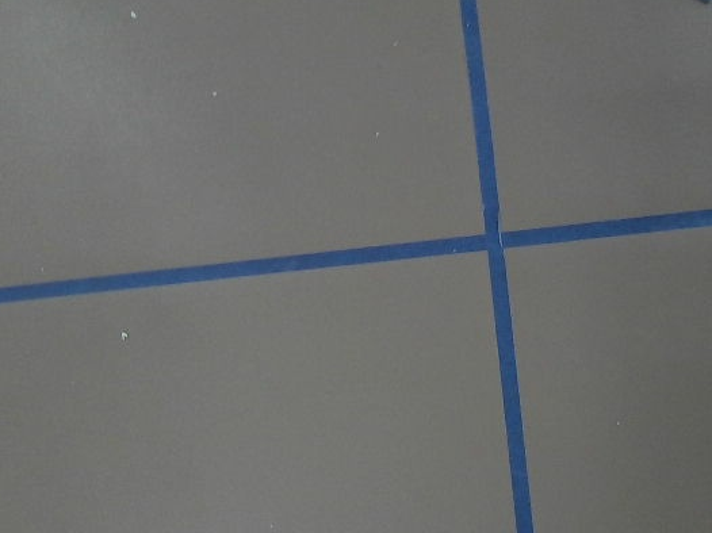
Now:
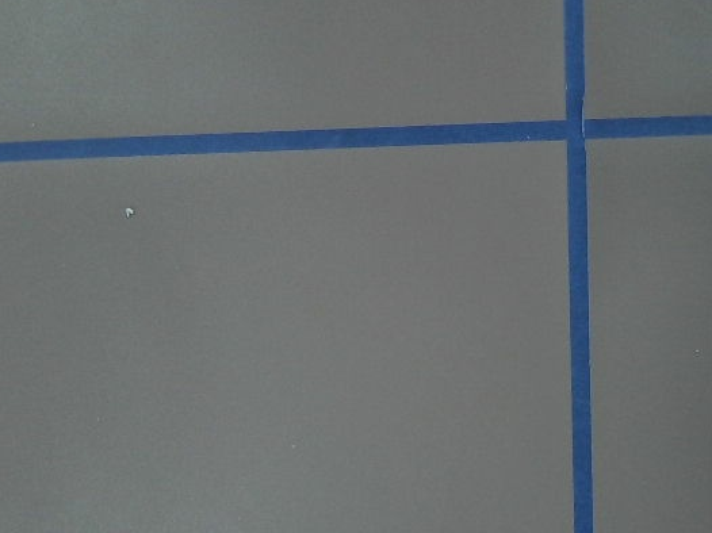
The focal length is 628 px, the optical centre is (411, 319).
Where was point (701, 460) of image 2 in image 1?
[630, 521]
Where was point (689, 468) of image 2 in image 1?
[620, 528]
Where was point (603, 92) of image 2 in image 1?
[515, 208]
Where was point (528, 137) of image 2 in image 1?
[454, 250]
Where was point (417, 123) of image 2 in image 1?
[360, 245]
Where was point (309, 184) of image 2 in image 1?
[272, 303]
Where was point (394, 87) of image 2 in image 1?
[338, 216]
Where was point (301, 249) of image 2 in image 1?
[269, 358]
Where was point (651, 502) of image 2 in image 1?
out of view
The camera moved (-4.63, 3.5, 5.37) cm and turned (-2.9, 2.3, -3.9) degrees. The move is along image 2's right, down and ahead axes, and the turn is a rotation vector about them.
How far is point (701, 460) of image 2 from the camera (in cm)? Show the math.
Match in image 1: (630, 521)
Lens distortion: small
With the camera's turn undone = (630, 521) rotated by (2.9, -2.3, 3.9) degrees = (586, 497)
Parallax in x = 586 − 701 = -115 px
Pixels from centre = 586 − 411 = 175 px
Depth = (focal length × move right − pixels from centre × move ahead) / parallax = (628 × (-4.63) − 175 × 5.37) / (-115) = (-2907.64 − 939.75) / (-115) = -3847.39 / (-115) = 33.5 cm
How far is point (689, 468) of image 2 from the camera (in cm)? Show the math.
Match in image 1: (620, 528)
Lens distortion: small
With the camera's turn undone = (620, 528) rotated by (2.9, -2.3, 3.9) degrees = (576, 503)
Parallax in x = 576 − 689 = -113 px
Pixels from centre = 576 − 411 = 165 px
Depth = (focal length × move right − pixels from centre × move ahead) / parallax = (628 × (-4.63) − 165 × 5.37) / (-113) = (-2907.64 − 886.05) / (-113) = -3793.69 / (-113) = 33.6 cm
